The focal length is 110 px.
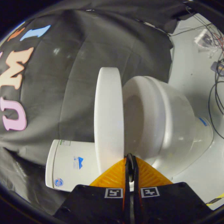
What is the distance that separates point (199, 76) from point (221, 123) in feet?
1.023

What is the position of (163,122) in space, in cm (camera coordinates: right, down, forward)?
(8.3, 1.8, 15.9)

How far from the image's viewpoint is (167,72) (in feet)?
2.228

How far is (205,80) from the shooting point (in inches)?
14.25

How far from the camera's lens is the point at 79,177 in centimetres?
34.9

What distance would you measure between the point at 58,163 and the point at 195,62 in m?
0.945

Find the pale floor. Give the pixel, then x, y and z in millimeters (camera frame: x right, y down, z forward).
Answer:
(206, 178), at (384, 327, 222)

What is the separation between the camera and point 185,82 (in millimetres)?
508

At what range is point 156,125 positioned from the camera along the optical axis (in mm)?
158

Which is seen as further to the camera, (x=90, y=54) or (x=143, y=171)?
(x=90, y=54)

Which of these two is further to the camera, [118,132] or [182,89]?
[182,89]

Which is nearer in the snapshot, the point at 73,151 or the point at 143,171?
the point at 143,171

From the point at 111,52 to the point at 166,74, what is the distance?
437 millimetres

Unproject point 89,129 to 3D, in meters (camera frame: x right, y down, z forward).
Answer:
(-0.158, 0.139, 0.732)

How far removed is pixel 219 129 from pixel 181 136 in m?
0.337

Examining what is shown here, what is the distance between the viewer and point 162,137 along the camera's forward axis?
0.153 m

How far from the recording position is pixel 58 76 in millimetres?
598

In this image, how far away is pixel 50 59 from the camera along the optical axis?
0.542 m
